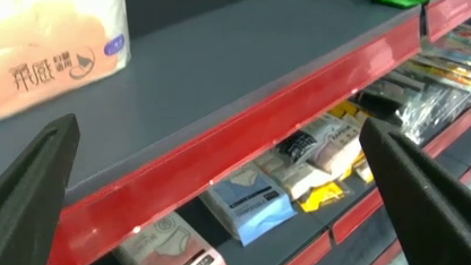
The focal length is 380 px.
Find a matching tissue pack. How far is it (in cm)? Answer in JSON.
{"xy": [246, 201], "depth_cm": 67.5}
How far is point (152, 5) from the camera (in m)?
0.430
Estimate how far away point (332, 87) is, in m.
0.344
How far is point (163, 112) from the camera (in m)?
0.283
